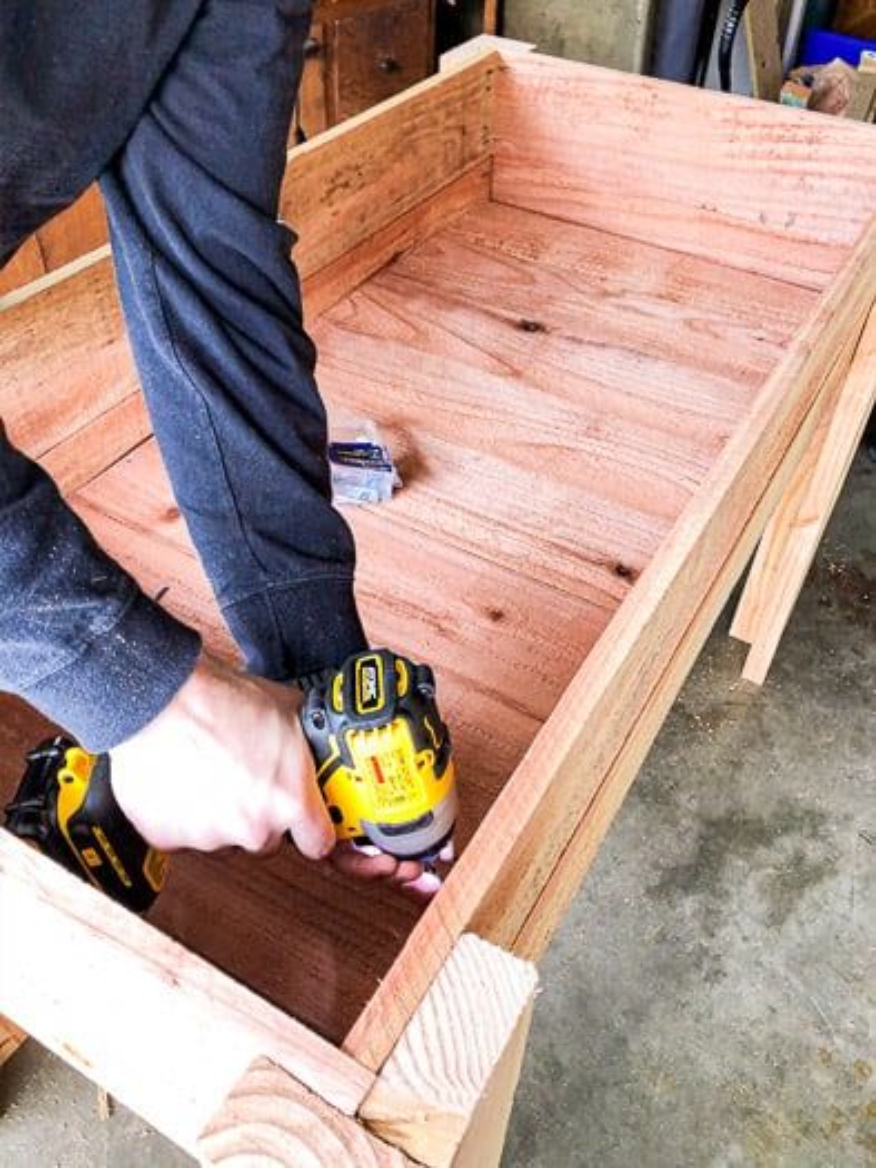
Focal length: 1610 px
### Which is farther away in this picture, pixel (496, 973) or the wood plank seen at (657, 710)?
The wood plank seen at (657, 710)

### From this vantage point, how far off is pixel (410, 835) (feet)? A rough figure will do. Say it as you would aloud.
Five feet

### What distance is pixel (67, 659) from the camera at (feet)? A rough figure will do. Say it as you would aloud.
Four feet

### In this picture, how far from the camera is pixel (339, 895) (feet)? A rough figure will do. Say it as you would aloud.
Five feet

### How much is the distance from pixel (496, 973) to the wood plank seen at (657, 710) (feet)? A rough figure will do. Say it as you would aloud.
Two feet

